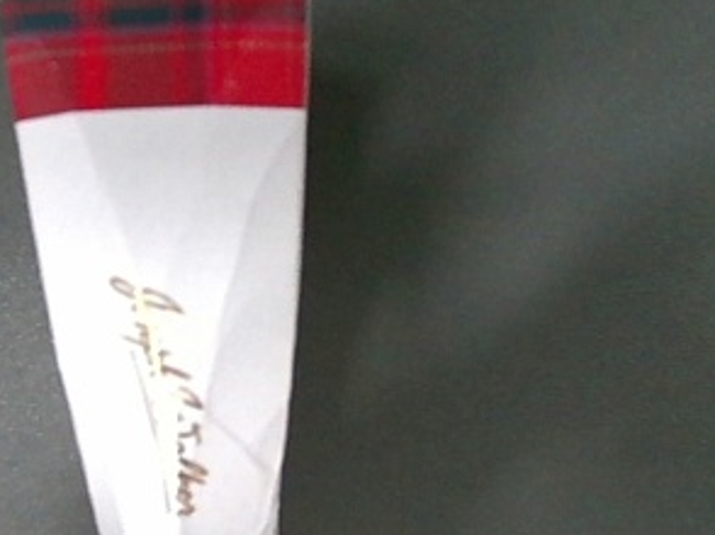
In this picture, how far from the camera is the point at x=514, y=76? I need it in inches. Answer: 9.0 inches
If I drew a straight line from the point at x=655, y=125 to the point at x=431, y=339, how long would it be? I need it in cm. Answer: 7.2 centimeters
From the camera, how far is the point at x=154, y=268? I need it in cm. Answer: 11.6 centimeters
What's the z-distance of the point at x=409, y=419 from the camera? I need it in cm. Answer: 23.0 centimeters
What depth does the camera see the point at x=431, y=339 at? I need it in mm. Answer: 230 millimeters
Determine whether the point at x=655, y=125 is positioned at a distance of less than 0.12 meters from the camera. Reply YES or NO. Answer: NO
